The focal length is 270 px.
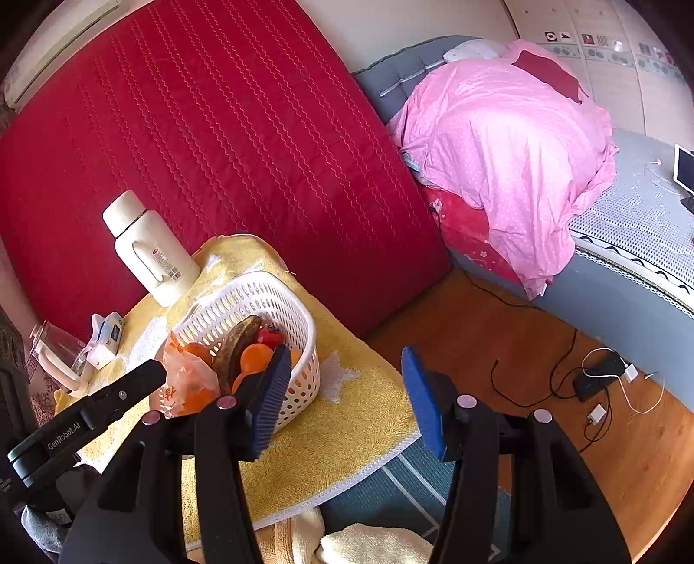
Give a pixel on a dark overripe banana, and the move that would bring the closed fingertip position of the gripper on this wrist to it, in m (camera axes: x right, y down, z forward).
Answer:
(237, 347), offset (-0.108, 0.027, 0.118)

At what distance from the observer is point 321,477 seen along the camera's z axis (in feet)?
0.515

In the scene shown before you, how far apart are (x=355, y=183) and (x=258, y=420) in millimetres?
988

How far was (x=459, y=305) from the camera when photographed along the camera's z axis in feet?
3.436

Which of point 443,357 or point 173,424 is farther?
point 443,357

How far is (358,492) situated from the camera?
14.4 cm

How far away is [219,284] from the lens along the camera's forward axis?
42.3 cm

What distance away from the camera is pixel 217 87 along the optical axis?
2.303 ft

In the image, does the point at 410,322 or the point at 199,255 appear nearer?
the point at 199,255

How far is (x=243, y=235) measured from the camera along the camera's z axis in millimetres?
579

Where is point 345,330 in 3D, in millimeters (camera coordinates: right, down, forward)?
(2, 47, 269)

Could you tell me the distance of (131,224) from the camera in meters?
0.376

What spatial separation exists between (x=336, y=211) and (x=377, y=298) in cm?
39.2

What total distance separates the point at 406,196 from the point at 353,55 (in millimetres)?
860

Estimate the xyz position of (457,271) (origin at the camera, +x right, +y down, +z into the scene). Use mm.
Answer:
(542, -62, 1188)

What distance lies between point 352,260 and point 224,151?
2.070 feet

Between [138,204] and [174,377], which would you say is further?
[138,204]

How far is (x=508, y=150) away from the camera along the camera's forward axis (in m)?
0.633
